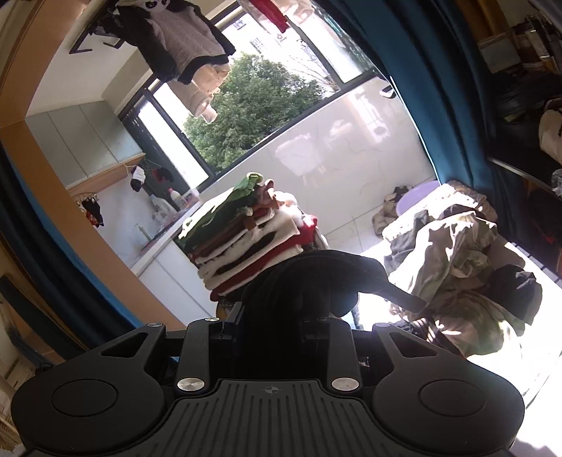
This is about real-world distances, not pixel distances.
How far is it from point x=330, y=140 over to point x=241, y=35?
about 1.29 m
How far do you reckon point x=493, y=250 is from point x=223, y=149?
about 2.31 m
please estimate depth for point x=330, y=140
about 2.05 m
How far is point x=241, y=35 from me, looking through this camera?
about 1.81 m
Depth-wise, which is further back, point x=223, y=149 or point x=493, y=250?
point x=223, y=149
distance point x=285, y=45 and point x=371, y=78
about 0.79 m
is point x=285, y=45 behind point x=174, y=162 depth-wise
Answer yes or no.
no
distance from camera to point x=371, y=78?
about 1.70 m
